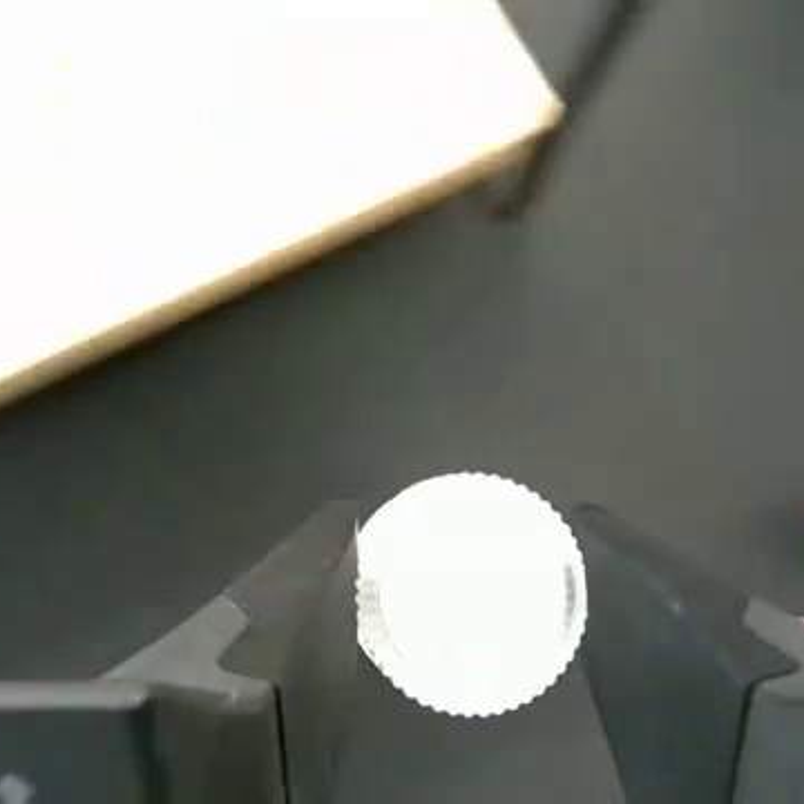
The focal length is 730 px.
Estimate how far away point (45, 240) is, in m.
0.166
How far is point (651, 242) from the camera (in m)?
0.230
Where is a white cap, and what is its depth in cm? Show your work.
Pixel: (470, 557)
Edges: (472, 474), (472, 715)
Apparent size = 715 - 474 = 241 px
True size ≈ 3.3 cm
Depth = focal length × true size / apparent size = 730 × 3.3 / 241 = 10.0 cm
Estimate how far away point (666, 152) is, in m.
0.237
